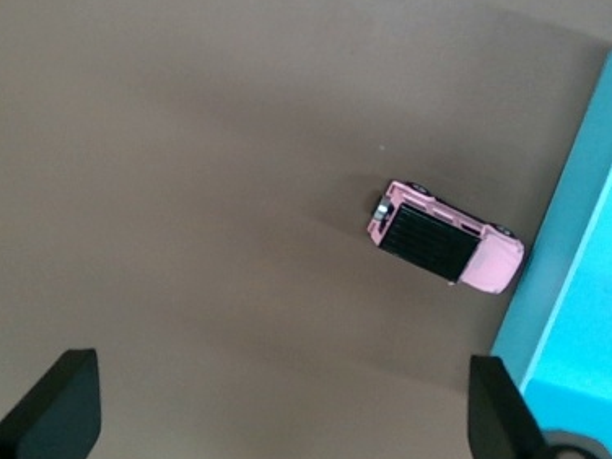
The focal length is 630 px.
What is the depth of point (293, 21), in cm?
51.3
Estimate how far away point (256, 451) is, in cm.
59.5
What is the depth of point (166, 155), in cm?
53.9
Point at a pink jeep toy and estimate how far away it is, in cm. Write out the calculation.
Location: (477, 253)
Opposite edges: (377, 205), (513, 273)
Span in pixels = √((513 − 377)² + (273 − 205)²) = 152 px
True span ≈ 12.2 cm
Depth = focal length × true span ÷ span in pixels = 630 × 12.2 ÷ 152 = 50.6 cm
